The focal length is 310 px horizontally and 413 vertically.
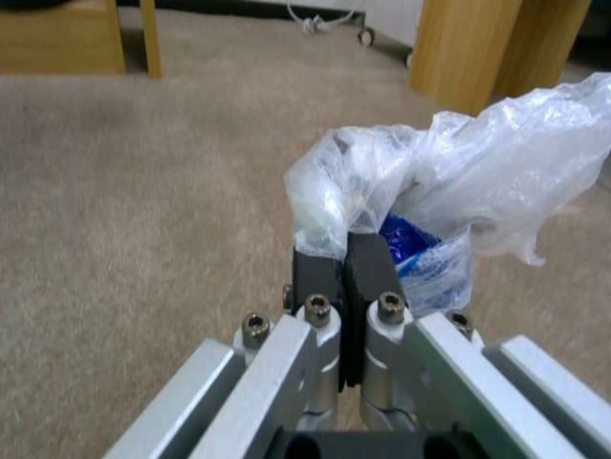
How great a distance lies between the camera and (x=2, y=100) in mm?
504

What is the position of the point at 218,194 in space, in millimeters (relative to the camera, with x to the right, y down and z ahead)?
(-118, -31, 415)

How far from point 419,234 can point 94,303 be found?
0.287 m

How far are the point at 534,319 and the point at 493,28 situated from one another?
555 mm

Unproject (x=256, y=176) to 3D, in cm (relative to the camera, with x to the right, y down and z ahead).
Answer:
(-7.4, -5.5, 46.1)

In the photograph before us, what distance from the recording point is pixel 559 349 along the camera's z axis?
302 mm

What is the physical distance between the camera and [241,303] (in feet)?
0.975

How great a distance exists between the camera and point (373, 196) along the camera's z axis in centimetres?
11.9

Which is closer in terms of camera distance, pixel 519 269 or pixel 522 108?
pixel 522 108

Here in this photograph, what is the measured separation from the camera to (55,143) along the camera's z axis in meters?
0.447

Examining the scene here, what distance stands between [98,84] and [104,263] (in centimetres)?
42.9

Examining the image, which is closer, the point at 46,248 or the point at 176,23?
the point at 46,248

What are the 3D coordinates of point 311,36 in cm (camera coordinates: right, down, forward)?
(2.1, -56.7, 123.0)

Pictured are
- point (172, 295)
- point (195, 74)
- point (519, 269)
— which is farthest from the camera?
point (195, 74)

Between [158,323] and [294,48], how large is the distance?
3.104 feet

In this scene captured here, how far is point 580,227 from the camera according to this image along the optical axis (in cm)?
46.8

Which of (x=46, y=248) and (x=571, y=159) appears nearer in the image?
(x=571, y=159)

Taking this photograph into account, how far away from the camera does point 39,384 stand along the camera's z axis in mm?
224

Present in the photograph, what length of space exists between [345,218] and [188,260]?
25.6 centimetres

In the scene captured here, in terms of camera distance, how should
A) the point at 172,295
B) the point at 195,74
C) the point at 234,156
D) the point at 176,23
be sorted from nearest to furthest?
the point at 172,295
the point at 234,156
the point at 195,74
the point at 176,23

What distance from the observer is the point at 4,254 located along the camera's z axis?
0.303m

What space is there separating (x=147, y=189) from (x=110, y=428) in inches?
9.91

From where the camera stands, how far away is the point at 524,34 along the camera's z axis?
87.1 centimetres
